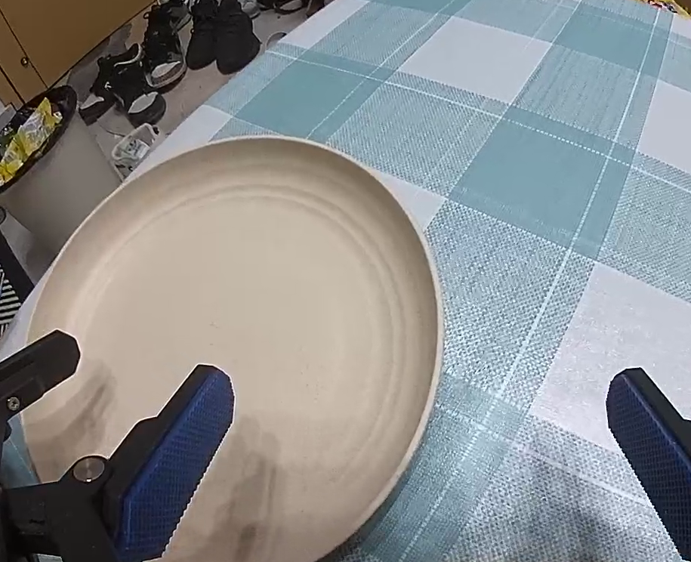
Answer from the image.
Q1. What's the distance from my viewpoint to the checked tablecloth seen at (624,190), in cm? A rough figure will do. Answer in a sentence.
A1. The checked tablecloth seen at (624,190) sits 19 centimeters from the camera.

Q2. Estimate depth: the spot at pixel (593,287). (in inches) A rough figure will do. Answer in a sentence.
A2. In this image, the depth of the spot at pixel (593,287) is roughly 7 inches.

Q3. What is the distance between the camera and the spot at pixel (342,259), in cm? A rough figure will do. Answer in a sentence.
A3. The spot at pixel (342,259) appears at a camera distance of 20 centimeters.

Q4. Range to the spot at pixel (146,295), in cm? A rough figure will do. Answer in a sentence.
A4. The spot at pixel (146,295) appears at a camera distance of 21 centimeters.

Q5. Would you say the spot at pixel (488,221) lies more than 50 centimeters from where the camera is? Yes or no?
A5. No.

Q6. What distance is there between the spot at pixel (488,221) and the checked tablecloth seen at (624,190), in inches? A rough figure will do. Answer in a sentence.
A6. distance from the spot at pixel (488,221) to the checked tablecloth seen at (624,190) is roughly 3 inches

